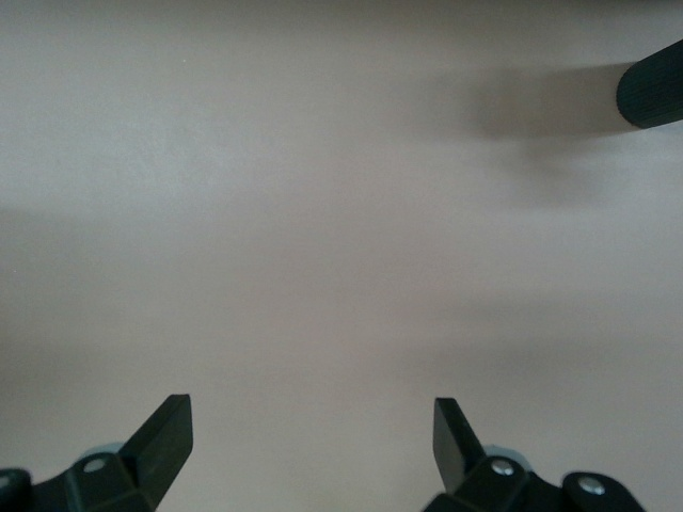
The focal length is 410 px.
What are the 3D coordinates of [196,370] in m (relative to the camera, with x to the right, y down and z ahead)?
(-0.225, 0.173, 0.629)

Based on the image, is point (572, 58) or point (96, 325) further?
point (96, 325)

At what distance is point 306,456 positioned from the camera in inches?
25.55

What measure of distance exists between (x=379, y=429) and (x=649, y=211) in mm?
524

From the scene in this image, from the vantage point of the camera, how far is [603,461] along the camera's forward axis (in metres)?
0.657

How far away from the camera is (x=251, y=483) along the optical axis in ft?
2.145

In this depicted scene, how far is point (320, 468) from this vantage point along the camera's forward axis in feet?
2.140

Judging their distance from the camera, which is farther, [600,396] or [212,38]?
[600,396]

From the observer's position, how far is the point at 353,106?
585 millimetres

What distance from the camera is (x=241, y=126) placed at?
586 millimetres

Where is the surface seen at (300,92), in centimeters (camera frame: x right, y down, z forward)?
(-6.2, -23.4, 58.1)

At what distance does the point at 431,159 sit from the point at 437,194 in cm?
5.1

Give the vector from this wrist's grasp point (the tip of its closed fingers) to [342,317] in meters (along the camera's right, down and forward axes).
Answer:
(0.008, 0.030, 0.458)

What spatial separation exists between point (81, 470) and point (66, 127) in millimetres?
627

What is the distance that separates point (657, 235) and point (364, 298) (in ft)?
1.476

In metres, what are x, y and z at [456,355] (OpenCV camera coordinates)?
(0.172, 0.150, 0.632)

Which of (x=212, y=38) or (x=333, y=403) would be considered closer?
(x=212, y=38)

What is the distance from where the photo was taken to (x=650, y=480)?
662 millimetres

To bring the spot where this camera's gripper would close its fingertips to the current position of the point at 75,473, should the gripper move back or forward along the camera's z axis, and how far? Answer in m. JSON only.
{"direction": "back", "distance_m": 0.059}

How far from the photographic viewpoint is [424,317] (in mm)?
624

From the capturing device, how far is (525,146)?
0.594 m

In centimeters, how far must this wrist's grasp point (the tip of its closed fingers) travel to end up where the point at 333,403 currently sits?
50.3

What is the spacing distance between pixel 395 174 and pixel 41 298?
0.558 meters

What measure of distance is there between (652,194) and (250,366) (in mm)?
654

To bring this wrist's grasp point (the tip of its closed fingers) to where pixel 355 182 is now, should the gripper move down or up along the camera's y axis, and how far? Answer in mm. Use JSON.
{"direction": "up", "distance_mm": 168}
